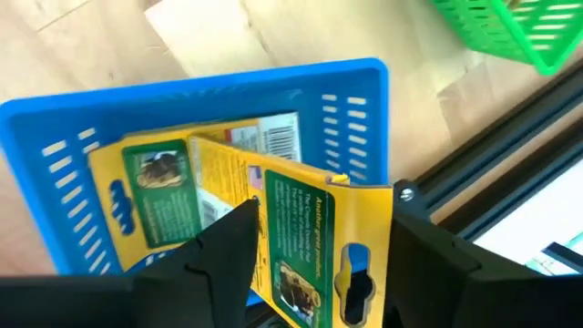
**Question:** How far do I shift left or right to line up with the blue basket at (56, 127)? Measure in cm. No need to be exact.
**Answer:** Left by 11 centimeters.

**Question:** Give the along-axis distance from the fingertip plane to the blue basket at (56, 127). Measure in cm. No need to be exact.
**Answer:** 2 centimeters.

**Question:** In which direction and by how much should the end effector translate sideways to align with the green basket at (545, 35)? Measure in cm. No need to be exact.
**Answer:** Right by 14 centimeters.

**Question:** How far forward until the jaws are level with the green basket at (545, 35)? Measure in cm. No need to be exact.
**Answer:** 10 centimeters.

**Question:** Before grasping, in my camera's picture, do I need to go up or down to point straight at the blue basket at (56, 127)?
**Answer:** Up.

